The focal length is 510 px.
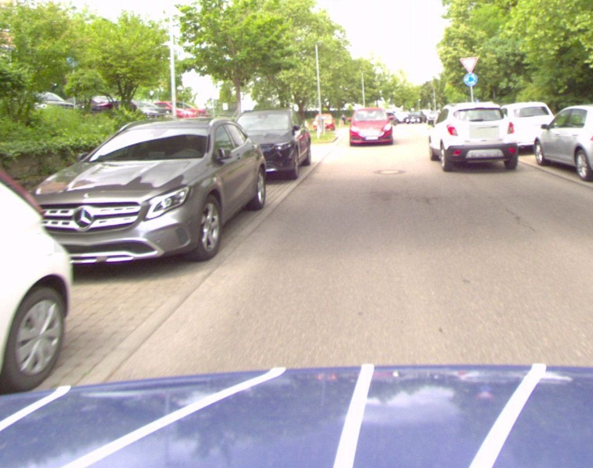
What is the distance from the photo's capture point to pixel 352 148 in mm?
21053

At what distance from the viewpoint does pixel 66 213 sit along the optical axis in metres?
4.97

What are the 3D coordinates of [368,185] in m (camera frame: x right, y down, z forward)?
(1.64, -1.04, 11.05)

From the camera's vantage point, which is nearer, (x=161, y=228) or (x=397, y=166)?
(x=161, y=228)

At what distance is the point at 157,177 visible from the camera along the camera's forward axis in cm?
572

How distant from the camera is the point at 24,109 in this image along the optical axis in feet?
42.2

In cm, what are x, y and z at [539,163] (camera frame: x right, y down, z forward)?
(592, -160, 1153)

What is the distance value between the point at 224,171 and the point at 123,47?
12407 millimetres

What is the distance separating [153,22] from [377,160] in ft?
31.2

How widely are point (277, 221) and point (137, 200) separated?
3311 mm

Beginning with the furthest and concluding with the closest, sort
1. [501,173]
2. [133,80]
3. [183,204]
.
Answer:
1. [133,80]
2. [501,173]
3. [183,204]

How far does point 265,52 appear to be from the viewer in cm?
2684

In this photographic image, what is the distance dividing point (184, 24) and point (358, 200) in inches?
805

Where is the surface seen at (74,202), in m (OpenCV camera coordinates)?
(-2.00, -0.33, 5.11)

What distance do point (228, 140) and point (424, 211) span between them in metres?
3.29

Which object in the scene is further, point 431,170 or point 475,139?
point 431,170

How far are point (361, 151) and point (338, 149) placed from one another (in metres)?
1.29

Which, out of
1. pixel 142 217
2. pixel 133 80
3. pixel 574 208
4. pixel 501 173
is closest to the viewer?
pixel 142 217

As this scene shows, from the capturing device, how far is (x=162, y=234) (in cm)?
512

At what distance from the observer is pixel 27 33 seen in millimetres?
12431

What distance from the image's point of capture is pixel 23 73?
1266 cm

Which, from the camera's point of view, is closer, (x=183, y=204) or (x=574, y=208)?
(x=183, y=204)

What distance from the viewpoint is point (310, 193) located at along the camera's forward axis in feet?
34.7
